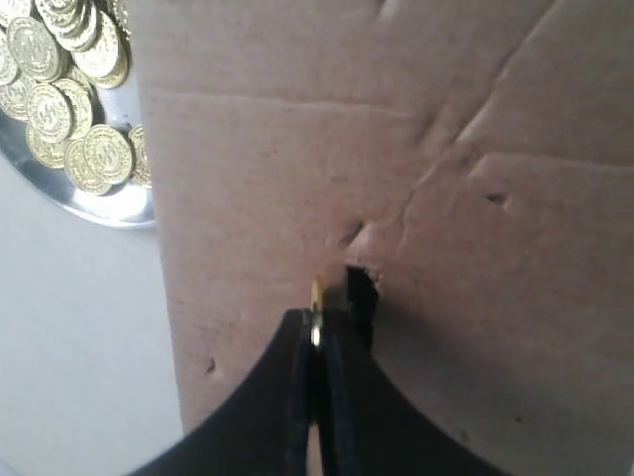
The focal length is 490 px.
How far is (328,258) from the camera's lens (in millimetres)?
128

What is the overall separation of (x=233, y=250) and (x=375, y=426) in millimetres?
79

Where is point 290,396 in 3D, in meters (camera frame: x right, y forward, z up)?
(-0.004, 0.078, -0.029)

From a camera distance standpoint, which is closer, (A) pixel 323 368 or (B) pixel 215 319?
(A) pixel 323 368

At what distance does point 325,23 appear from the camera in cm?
10.6

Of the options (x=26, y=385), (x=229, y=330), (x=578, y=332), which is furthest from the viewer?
(x=26, y=385)

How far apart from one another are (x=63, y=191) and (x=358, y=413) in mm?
285

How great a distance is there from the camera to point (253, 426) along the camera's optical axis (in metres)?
0.069

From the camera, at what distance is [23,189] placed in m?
0.336

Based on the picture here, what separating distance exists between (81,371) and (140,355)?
71mm

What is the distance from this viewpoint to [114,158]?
28.3 cm

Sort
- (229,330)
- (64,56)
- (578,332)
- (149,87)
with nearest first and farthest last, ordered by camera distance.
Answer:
(578,332) < (149,87) < (229,330) < (64,56)

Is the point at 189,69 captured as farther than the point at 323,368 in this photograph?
Yes

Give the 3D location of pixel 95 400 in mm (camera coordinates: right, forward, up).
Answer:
(-174, 392, -146)

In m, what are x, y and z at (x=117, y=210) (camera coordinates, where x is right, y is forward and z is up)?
(-0.118, 0.293, 0.003)

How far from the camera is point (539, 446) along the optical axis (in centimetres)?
12.2

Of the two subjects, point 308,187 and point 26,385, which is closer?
point 308,187

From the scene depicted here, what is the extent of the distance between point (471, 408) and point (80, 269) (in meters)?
0.297

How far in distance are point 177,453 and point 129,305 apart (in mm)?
297

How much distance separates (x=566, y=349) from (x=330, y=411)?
0.197ft

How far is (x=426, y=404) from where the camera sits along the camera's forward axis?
131 mm

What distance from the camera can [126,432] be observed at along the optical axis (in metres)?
0.390

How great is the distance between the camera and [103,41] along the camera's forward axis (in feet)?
0.839
